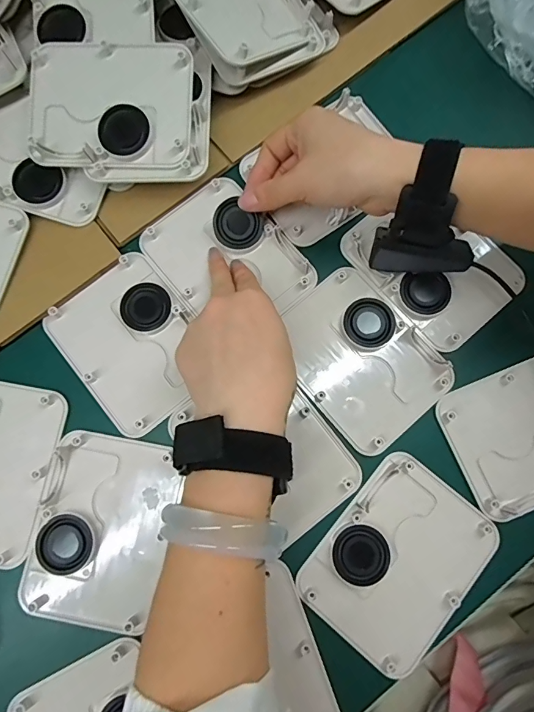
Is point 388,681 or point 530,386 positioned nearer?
point 388,681

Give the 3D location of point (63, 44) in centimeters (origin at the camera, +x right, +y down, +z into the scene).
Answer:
(-15.9, -24.4, 33.5)

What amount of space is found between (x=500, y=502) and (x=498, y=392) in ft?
0.259

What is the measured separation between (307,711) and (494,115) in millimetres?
531

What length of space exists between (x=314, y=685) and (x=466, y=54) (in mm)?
545

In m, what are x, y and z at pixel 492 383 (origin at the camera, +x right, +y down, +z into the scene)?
(0.170, 0.021, 0.323)

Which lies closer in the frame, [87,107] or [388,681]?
[388,681]

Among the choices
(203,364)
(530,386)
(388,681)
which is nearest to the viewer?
(203,364)

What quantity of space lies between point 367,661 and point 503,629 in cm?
18.2

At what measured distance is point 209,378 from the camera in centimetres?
23.8

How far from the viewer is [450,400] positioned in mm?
322

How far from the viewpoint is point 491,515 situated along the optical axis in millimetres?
306

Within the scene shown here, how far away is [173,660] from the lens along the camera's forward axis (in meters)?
0.196

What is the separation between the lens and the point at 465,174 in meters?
0.254

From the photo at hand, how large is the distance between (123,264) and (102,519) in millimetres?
194

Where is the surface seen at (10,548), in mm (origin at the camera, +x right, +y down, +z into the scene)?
(-182, 137, 304)

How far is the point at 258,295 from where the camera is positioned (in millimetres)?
270

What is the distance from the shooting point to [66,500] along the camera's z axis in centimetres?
30.7

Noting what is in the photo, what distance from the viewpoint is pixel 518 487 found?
12.22 inches

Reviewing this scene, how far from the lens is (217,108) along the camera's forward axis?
0.364 metres

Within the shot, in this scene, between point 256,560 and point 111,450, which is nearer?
point 256,560

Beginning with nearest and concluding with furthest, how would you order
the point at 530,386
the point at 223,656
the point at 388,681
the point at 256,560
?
the point at 223,656
the point at 256,560
the point at 388,681
the point at 530,386

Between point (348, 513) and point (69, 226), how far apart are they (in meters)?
0.309
